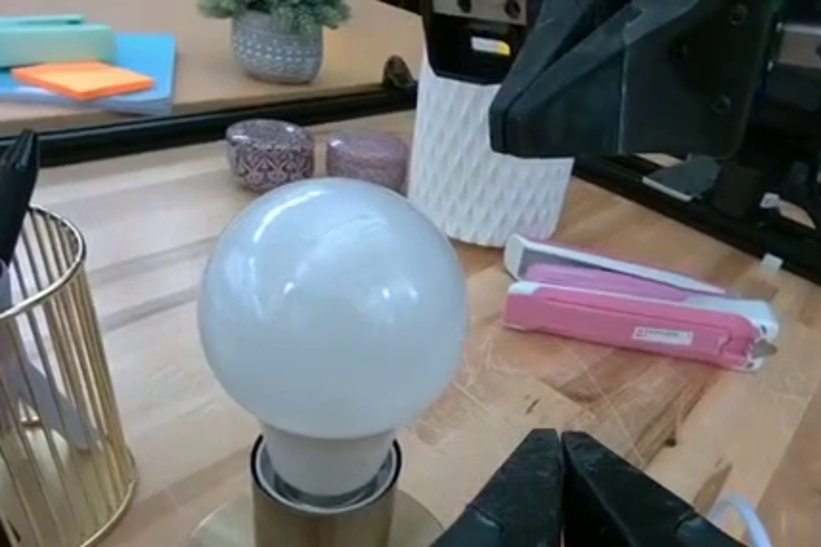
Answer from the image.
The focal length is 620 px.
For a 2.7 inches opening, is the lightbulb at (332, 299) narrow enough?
Yes.
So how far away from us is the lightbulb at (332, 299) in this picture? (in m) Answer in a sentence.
The depth of the lightbulb at (332, 299) is 0.12 metres.
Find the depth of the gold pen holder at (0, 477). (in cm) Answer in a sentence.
The gold pen holder at (0, 477) has a depth from the camera of 18 centimetres.
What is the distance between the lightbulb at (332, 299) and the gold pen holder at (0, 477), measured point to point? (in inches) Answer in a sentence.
The direct distance between the lightbulb at (332, 299) and the gold pen holder at (0, 477) works out to 5 inches.
